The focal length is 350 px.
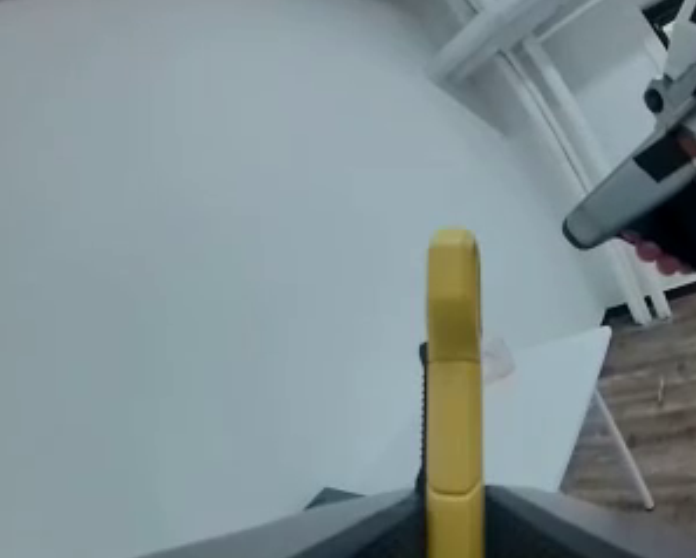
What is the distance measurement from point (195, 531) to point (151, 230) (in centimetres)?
61.2

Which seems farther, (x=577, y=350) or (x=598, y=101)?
(x=598, y=101)

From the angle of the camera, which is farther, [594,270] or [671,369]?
[594,270]

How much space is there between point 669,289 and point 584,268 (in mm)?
522

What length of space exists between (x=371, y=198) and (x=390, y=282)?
0.294m

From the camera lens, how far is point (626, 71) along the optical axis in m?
1.264

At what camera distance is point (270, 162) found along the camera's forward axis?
40.37 inches

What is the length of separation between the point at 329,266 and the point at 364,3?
4.829ft

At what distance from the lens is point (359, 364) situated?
3.036 feet

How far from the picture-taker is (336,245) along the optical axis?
1.032 m

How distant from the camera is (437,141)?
57.47 inches

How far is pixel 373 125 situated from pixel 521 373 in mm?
1025

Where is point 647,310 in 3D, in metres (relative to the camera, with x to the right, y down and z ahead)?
(1.613, 0.142, 1.455)

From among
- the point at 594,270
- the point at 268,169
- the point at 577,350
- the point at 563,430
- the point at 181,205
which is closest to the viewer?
the point at 563,430

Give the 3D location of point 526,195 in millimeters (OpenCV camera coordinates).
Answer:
(919, -471, 1702)

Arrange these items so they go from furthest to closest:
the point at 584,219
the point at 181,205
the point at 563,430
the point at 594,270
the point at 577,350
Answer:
the point at 594,270 → the point at 181,205 → the point at 577,350 → the point at 563,430 → the point at 584,219

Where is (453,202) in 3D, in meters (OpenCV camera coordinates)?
(0.408, -0.314, 1.366)

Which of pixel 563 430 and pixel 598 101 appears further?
pixel 598 101

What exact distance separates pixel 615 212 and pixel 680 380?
1490 mm

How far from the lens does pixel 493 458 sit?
1.794 ft

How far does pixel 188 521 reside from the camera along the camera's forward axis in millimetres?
580

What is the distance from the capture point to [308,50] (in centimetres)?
126.8

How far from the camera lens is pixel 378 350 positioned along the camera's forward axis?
38.01 inches
